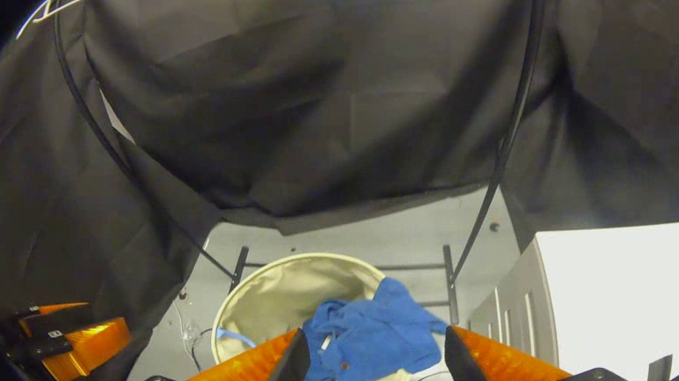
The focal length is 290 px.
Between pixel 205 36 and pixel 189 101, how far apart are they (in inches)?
10.29

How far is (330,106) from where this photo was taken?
2.903 feet

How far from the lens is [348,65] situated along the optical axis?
79.1 cm

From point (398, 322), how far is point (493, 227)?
2.759ft

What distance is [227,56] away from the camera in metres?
0.74

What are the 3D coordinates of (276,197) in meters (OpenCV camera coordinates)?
(-0.266, 0.033, 1.176)

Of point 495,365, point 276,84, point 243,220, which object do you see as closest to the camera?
point 495,365

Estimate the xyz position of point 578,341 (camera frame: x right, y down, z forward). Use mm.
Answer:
(338, 245, 238)

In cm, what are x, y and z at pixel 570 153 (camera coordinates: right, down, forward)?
(85.0, -18.1, 79.0)

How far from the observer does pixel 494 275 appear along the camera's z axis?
93.1 cm

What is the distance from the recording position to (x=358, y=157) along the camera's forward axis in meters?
1.04

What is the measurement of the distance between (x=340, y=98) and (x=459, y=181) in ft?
2.19

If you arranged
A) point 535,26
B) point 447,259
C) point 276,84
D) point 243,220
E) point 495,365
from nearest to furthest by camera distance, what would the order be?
point 495,365, point 535,26, point 276,84, point 447,259, point 243,220

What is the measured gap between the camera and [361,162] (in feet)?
3.46

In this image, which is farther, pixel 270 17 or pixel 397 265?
pixel 397 265

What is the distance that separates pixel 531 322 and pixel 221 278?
118.8 centimetres

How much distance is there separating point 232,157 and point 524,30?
1169mm

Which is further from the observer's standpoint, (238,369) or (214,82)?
(214,82)

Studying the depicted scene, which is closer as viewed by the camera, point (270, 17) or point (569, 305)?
point (569, 305)

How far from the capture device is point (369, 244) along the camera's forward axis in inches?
44.15

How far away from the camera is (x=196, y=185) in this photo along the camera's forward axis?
110.8 centimetres

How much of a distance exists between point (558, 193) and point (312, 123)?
102.7 cm

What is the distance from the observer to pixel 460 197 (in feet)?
3.91
